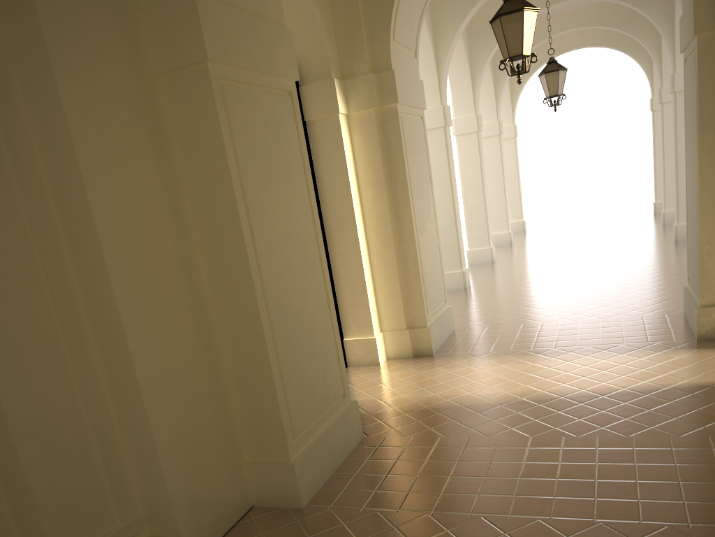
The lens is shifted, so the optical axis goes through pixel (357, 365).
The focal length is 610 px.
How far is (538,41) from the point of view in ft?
61.4

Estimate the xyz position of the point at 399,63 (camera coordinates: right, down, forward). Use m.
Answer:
(0.59, -4.22, 8.53)

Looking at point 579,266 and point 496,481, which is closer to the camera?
point 496,481

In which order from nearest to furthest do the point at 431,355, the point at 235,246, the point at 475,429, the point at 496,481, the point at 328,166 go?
the point at 235,246, the point at 496,481, the point at 475,429, the point at 328,166, the point at 431,355

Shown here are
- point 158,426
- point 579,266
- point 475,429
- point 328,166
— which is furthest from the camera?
point 579,266

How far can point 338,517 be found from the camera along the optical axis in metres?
5.02

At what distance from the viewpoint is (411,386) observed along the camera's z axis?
26.2 feet

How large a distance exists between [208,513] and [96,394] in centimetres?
131

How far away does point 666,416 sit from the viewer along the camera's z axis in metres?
5.84

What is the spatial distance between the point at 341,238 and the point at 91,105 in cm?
508

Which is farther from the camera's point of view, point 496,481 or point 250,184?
point 496,481

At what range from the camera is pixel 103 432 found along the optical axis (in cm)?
430

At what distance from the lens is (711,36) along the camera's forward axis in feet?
22.6

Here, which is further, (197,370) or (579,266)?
(579,266)

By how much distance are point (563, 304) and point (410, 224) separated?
12.5 feet

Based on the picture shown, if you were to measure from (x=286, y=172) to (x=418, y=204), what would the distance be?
4.05m

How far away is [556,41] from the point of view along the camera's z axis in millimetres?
21855

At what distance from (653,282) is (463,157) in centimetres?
725

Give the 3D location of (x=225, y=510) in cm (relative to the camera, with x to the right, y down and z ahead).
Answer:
(-109, 120, 508)

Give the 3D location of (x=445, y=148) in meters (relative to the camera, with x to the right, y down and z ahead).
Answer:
(1.90, -4.72, 13.28)

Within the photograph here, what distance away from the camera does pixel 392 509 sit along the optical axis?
197 inches

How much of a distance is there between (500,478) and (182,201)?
11.3ft

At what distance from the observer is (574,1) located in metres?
15.1
